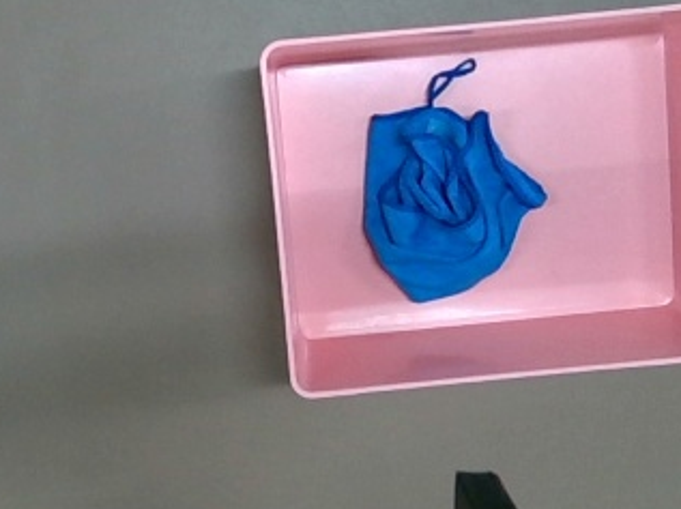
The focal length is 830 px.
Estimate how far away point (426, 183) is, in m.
0.61
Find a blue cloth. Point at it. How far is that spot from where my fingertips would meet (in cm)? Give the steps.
Where the fingertips would meet: at (210, 490), depth ≈ 16.4 cm
Blue cloth: at (447, 200), depth ≈ 61.2 cm
Ahead = object depth − fingertip depth = 61.2 − 16.4 = 44.8 cm
Right of the fingertips ≈ 14.5 cm
Down from the fingertips ≈ -5.0 cm
Straight-line distance = √(ahead² + right² + down²) = √(44.8² + 14.5² + (-5.0)²) = 47.4 cm
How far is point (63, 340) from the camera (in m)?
0.66
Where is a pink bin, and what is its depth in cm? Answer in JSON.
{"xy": [619, 108], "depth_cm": 63.9}
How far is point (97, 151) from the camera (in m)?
0.65
